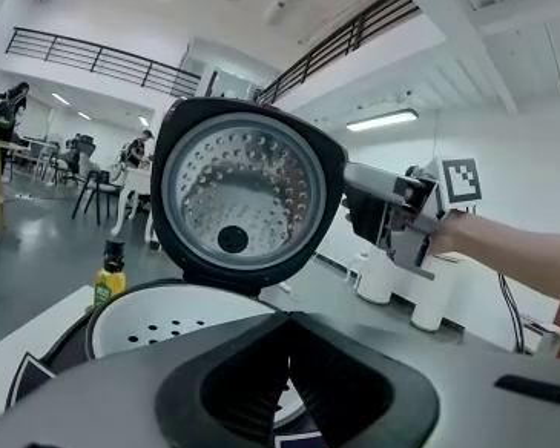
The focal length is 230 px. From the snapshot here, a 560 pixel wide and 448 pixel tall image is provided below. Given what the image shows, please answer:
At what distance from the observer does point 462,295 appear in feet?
7.081

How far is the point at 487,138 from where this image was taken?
191.7cm

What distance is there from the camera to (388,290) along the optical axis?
2540 mm

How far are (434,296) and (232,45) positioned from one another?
24.268 ft

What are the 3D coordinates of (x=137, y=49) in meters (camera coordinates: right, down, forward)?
(-3.801, -4.468, 4.530)

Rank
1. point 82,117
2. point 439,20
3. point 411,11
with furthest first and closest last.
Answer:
point 82,117
point 411,11
point 439,20

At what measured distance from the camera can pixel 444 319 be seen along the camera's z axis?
2.286 m

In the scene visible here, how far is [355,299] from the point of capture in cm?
256.2

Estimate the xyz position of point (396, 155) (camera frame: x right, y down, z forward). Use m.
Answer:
(1.704, -0.972, 3.063)

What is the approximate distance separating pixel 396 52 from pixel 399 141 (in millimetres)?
1561

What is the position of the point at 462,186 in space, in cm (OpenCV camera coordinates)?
(21.6, -4.0, 22.9)

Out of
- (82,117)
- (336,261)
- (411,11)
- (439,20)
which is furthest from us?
(82,117)

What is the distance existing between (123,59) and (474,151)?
7366 mm

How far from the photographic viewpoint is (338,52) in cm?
286.3

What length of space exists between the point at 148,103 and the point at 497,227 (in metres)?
6.648

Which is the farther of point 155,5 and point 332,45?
point 155,5

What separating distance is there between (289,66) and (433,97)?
17.760 feet

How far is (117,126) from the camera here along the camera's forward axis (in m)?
5.934

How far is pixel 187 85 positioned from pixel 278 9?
338.7cm

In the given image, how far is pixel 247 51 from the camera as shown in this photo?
5.657 meters

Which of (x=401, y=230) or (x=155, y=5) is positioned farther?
(x=155, y=5)

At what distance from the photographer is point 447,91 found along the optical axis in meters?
2.061

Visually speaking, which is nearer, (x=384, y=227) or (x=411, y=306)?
(x=384, y=227)
